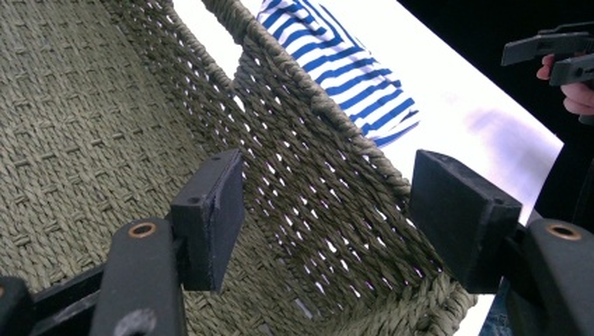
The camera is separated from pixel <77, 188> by 185 mm.
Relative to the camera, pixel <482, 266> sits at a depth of 73 mm.
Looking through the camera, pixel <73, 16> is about 259 mm away.
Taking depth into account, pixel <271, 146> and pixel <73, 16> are 230 mm apart.
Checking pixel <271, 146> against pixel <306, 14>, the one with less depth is pixel <271, 146>.
